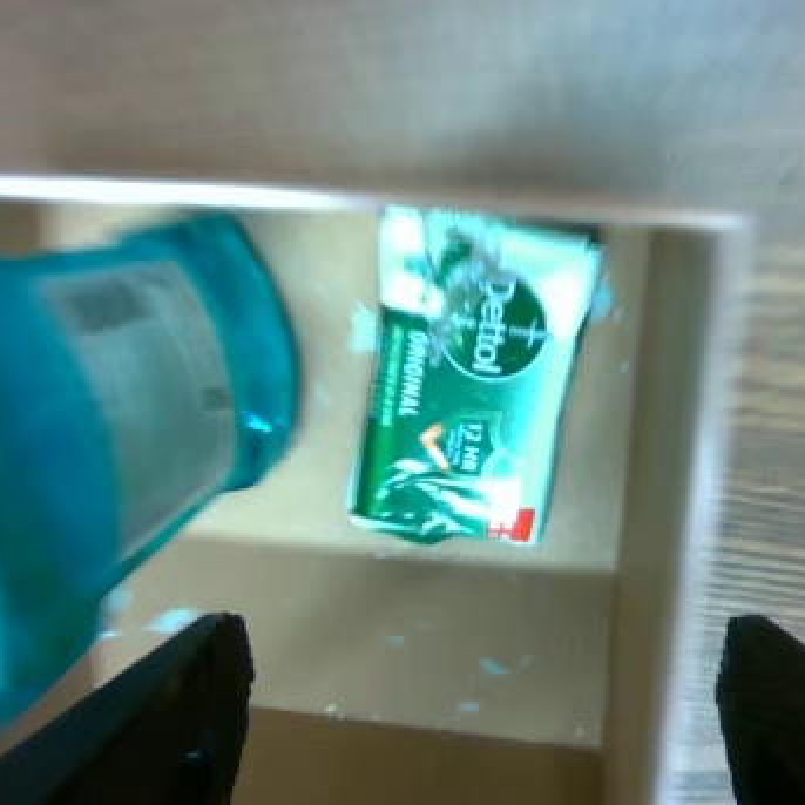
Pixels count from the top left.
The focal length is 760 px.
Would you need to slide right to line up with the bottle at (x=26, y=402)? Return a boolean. False
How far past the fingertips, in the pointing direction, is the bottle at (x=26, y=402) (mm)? 45 mm.
